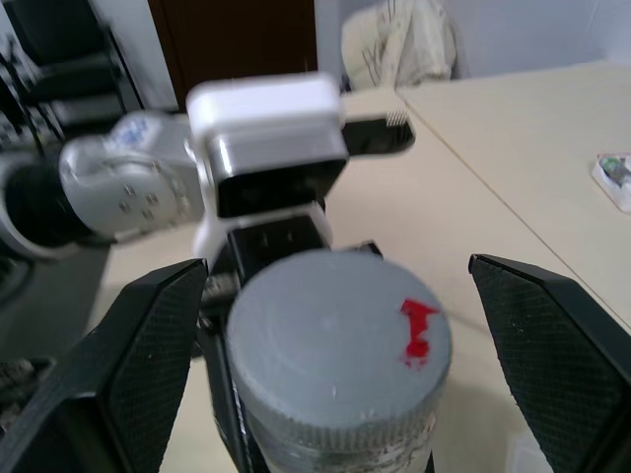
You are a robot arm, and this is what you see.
<question>how far away is the grey ribbed lid near (337, 341) from the spot at pixel (34, 251)</question>
<answer>approximately 22.6 centimeters</answer>
